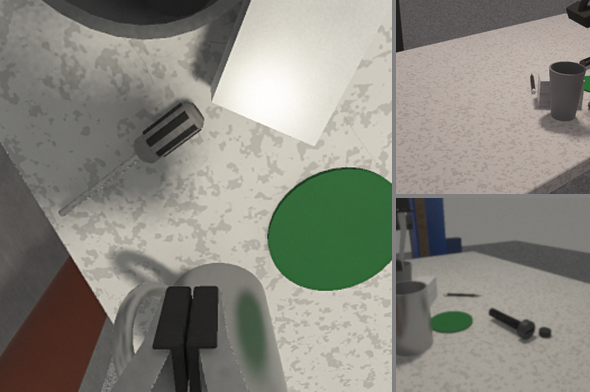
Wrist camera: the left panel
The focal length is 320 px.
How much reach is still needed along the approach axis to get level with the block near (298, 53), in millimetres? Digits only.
55
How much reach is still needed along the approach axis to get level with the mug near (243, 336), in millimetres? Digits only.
54
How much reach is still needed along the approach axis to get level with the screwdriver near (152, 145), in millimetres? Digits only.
97
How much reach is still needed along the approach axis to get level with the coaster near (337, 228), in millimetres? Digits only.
117
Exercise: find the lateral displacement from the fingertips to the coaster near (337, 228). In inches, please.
3.4 to the right
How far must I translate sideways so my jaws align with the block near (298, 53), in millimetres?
37 to the right
